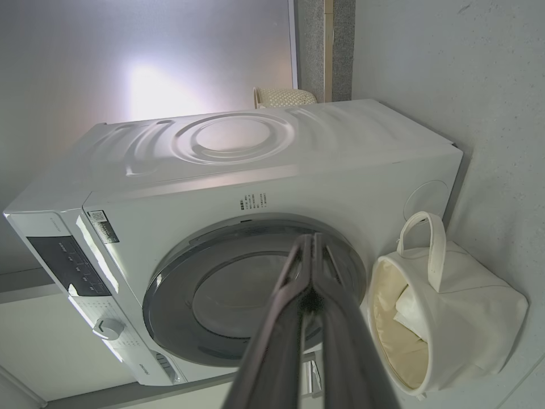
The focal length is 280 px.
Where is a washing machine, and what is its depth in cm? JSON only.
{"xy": [159, 219], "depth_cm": 46.6}
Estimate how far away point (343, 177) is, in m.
0.518
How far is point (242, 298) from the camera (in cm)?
67.3
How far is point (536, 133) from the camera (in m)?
0.439
